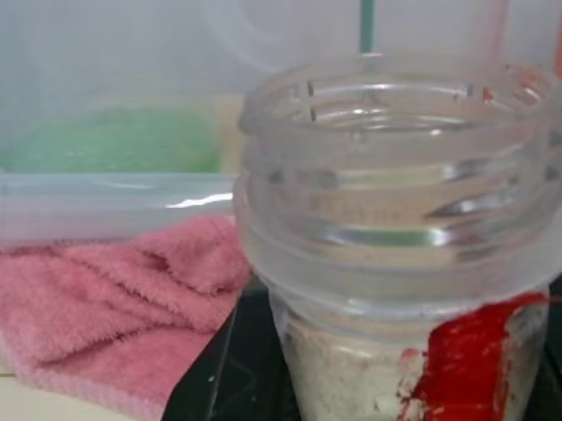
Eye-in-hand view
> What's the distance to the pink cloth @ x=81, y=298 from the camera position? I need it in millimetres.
Somewhere near 311 mm.
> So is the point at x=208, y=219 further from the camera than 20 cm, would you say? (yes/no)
Yes
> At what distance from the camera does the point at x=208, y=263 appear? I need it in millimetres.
It's 309 mm away.
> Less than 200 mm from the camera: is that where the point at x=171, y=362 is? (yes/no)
No
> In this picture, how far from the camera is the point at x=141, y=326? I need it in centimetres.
Depth: 30.2 cm.
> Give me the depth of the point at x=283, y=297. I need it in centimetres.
Around 6.3 cm.
